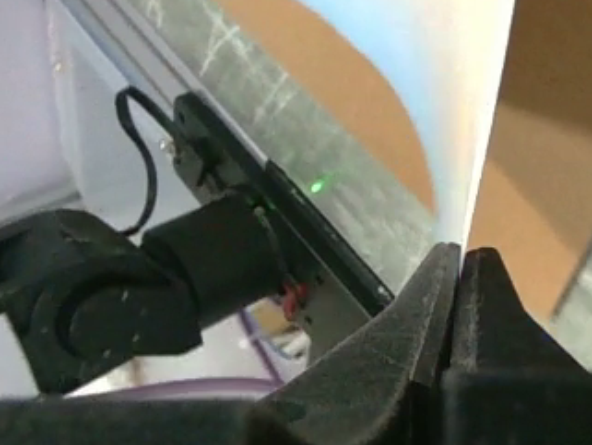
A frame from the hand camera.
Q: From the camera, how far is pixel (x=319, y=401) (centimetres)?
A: 7.9 cm
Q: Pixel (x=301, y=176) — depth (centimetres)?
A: 44.6 cm
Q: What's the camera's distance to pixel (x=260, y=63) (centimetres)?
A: 43.4 cm
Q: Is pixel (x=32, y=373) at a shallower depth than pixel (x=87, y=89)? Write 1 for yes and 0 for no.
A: 1
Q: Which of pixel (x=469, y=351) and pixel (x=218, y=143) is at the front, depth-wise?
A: pixel (x=469, y=351)
